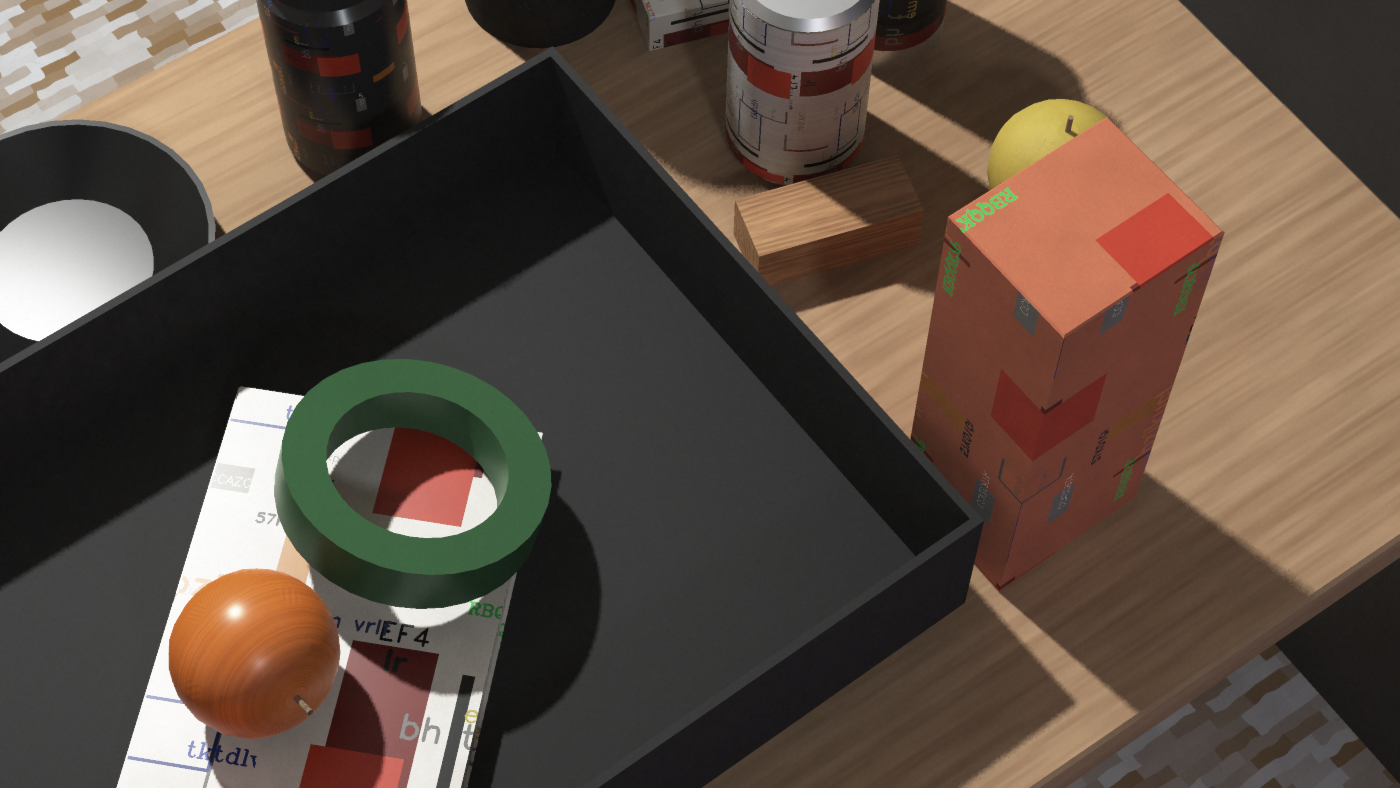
Question: If I'm looking through this camera, how far away is the block at 828,221 (m)?
Answer: 1.153 m

Question: i need the depth for point 755,601
Measure in m.
Answer: 1.082 m

Question: distance from camera to the box at 1059,342 (m)?
Answer: 0.917 m

Question: What's the z-distance of point 751,481 from the camera (m)?
Answer: 1.112 m

Question: From the camera, how far is point 878,449 (m)?
Answer: 1.064 m

